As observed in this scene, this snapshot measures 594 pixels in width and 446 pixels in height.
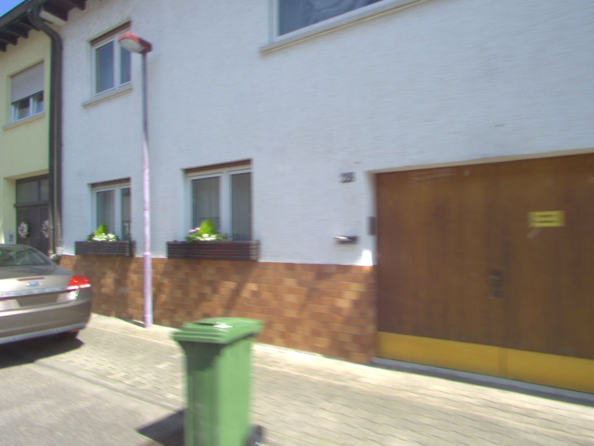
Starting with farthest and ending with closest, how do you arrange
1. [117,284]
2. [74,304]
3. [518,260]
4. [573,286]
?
1. [117,284]
2. [74,304]
3. [518,260]
4. [573,286]

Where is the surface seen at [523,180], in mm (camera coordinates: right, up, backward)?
(2309, 414, -3840)

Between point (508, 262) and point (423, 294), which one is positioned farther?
point (423, 294)

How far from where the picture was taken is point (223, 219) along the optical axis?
20.1 ft

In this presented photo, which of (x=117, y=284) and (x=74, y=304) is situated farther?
(x=117, y=284)

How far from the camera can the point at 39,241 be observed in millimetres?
9934

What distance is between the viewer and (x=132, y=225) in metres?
7.36

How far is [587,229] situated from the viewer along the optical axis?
352 cm

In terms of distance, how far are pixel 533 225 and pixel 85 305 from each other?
5551 millimetres

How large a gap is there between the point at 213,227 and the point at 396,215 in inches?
111

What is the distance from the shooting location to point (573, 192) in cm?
360

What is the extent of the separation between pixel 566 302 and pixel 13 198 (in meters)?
12.3

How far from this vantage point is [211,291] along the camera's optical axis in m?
6.03

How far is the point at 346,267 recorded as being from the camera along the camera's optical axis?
4.63m

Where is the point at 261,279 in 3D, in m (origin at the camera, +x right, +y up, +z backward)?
(-0.48, -0.75, -5.42)

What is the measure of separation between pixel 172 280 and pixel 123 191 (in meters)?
2.31

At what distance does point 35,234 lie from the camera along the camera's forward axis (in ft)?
33.3

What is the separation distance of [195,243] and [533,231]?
4.50 m

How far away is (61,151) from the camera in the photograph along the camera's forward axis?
28.5 feet

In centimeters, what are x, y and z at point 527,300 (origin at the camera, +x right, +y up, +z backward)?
(231, -75, -376)

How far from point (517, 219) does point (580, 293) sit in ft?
2.81

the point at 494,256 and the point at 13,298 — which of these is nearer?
the point at 494,256

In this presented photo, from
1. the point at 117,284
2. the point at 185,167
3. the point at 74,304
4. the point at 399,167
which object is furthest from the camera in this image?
the point at 117,284
